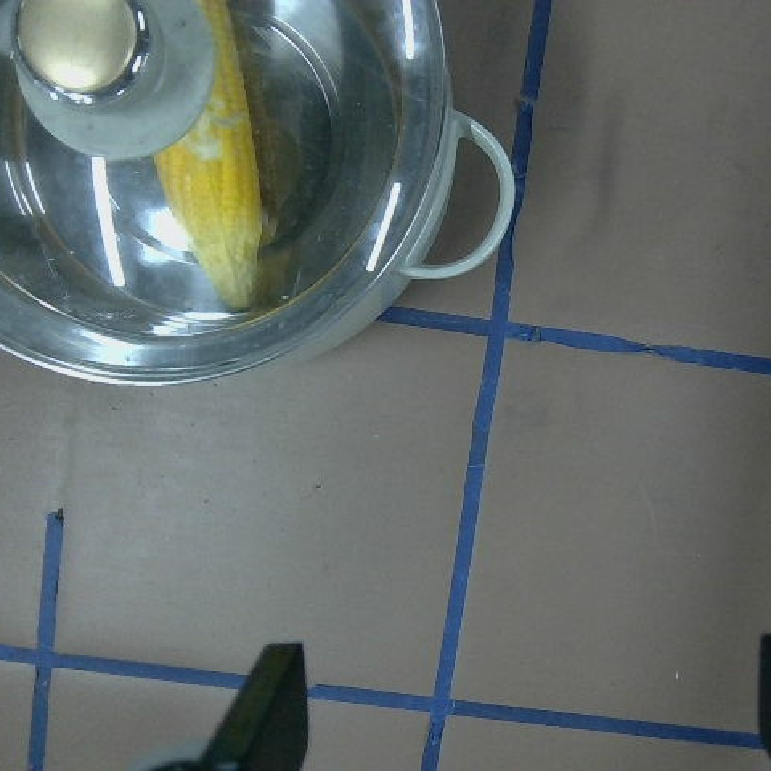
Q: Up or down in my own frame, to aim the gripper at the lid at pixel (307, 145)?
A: Up
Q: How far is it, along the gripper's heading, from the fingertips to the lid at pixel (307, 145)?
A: 25.0 centimeters
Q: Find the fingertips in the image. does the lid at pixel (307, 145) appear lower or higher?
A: Higher
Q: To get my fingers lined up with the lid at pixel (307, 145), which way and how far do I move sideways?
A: Left 9.9 centimeters
